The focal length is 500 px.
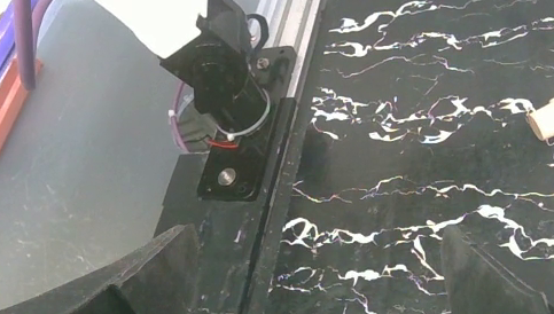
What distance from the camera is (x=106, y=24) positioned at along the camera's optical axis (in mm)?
805

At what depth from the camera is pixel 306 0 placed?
625 mm

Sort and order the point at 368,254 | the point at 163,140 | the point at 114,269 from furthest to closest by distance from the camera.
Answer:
the point at 163,140, the point at 368,254, the point at 114,269

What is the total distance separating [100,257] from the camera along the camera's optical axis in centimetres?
54.7

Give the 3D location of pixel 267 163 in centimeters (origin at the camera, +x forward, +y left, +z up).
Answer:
(51.3, 0.8, -0.7)

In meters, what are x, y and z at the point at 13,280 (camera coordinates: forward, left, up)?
(0.588, 0.297, -0.140)

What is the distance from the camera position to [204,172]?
0.538 meters

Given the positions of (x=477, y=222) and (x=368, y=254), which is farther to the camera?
(x=368, y=254)

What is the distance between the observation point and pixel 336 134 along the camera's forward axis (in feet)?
1.630

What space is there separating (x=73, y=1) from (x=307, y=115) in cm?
57.2

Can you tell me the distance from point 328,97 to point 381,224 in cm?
16.3

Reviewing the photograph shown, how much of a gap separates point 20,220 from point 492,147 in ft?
1.827

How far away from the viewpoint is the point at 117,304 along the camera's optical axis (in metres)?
0.095

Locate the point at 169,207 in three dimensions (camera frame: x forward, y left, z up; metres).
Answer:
(0.541, 0.113, -0.055)

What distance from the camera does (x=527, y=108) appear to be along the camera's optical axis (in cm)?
41.9

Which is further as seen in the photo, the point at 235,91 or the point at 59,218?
the point at 59,218

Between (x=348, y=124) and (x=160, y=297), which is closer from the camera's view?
(x=160, y=297)

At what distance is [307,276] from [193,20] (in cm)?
23.5

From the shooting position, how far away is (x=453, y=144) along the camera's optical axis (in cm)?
43.3

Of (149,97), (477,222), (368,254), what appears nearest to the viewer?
(477,222)

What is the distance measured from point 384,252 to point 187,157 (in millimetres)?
260

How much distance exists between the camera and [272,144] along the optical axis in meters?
0.522

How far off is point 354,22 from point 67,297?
52.7cm
